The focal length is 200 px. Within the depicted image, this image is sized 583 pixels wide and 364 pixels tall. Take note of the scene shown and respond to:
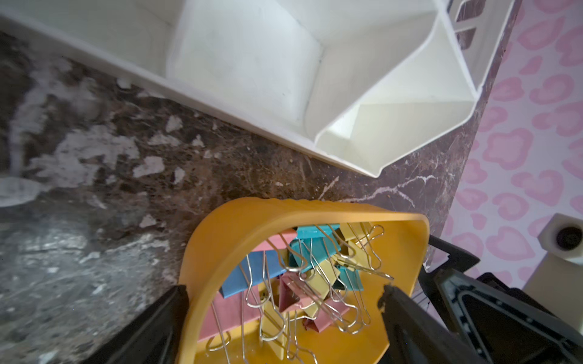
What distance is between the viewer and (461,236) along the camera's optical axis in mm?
535

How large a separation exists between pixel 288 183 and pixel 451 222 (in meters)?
0.599

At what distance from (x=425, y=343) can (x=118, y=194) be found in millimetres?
147

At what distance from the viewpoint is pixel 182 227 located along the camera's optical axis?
129mm

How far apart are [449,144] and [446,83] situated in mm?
314

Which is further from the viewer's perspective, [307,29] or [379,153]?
[379,153]

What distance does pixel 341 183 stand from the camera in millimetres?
211

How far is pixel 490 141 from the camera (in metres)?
0.499

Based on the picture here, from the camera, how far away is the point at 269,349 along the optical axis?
18.1cm

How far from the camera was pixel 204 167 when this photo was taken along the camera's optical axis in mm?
128

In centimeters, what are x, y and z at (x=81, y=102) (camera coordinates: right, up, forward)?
(-9.1, 3.3, 9.1)

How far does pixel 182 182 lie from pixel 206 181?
0.013 metres

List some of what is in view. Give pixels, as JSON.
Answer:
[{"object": "clips", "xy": [303, 283]}]

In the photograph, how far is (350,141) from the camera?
0.197 meters

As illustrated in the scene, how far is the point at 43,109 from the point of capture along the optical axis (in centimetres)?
8.6

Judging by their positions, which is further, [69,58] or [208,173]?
[208,173]

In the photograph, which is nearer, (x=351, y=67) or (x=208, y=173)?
(x=351, y=67)

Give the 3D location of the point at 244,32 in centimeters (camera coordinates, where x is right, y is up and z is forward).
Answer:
(-1.9, 6.8, 9.9)
